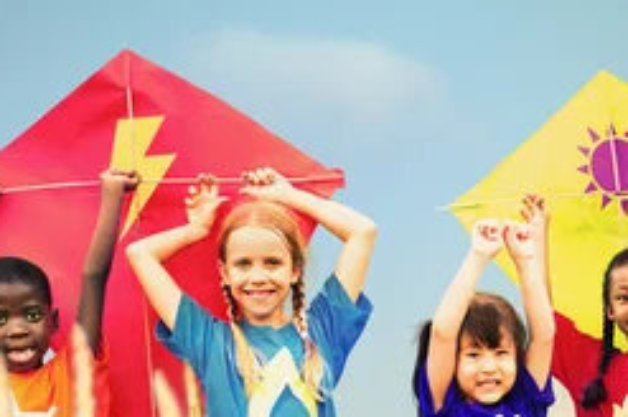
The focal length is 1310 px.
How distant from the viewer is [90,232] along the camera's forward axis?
576 cm

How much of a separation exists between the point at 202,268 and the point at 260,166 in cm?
54

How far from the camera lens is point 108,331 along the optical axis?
5719 millimetres

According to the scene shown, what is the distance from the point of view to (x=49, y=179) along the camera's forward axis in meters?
5.89

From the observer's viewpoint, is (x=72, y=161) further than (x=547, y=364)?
Yes

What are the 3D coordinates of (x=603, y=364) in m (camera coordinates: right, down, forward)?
(1.18, 0.64, 5.28)

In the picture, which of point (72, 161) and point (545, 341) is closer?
point (545, 341)

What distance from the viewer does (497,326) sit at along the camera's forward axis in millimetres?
5050

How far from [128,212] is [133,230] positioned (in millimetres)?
87

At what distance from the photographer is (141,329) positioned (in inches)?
223

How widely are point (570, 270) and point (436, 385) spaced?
3.47 feet

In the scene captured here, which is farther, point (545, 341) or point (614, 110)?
point (614, 110)

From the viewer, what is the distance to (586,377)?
529 centimetres

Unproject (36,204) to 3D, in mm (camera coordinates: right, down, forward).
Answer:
(-1226, -15, 5836)

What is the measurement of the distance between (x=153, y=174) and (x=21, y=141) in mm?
637

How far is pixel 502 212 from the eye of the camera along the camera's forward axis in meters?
5.65

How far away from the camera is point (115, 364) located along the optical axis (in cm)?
567

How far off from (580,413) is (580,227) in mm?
919

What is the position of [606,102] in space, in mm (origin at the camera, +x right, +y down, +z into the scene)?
(1322, -476, 5926)

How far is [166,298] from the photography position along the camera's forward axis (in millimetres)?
5151

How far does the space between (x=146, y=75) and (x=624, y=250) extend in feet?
7.50
